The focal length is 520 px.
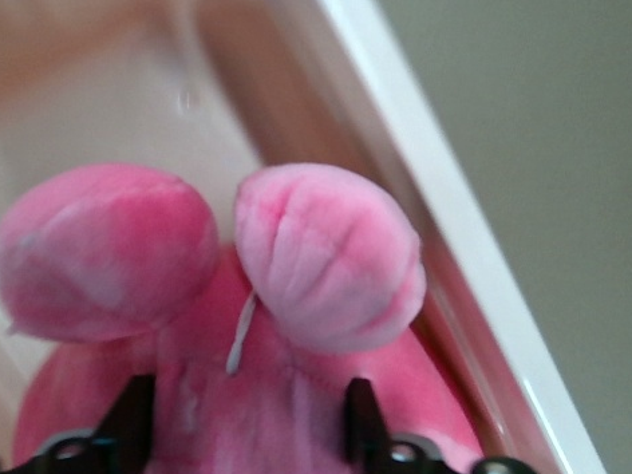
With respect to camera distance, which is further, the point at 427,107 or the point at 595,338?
the point at 595,338

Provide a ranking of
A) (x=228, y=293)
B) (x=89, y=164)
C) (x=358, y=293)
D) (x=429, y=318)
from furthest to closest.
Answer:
(x=429, y=318)
(x=89, y=164)
(x=228, y=293)
(x=358, y=293)

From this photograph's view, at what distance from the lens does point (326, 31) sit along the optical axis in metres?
0.236

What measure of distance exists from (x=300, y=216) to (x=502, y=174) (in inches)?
7.08

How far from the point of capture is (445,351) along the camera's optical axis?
29.3 centimetres

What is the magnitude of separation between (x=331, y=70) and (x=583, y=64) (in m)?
0.139

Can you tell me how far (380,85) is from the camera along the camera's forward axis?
26.7 cm

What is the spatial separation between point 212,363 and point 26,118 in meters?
0.175

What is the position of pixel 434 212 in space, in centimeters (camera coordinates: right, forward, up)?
(6.0, 26.7, 1.3)

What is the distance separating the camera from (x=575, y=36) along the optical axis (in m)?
0.277

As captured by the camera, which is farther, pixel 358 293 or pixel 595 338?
pixel 595 338

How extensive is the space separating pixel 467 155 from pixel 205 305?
17.8 centimetres

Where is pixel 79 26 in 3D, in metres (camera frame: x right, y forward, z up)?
(-0.117, 0.245, 0.104)

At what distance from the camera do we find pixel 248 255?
0.147 metres

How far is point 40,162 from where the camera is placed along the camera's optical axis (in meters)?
0.252

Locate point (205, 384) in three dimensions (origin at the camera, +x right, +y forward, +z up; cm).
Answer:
(-3.3, 15.5, -4.4)

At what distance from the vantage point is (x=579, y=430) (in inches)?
11.69

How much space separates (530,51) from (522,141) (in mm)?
47

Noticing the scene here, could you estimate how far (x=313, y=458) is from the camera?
0.493 feet

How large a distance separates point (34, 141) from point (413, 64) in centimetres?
19.7

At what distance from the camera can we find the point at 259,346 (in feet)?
0.524

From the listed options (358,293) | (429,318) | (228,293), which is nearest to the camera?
(358,293)

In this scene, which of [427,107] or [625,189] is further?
[625,189]
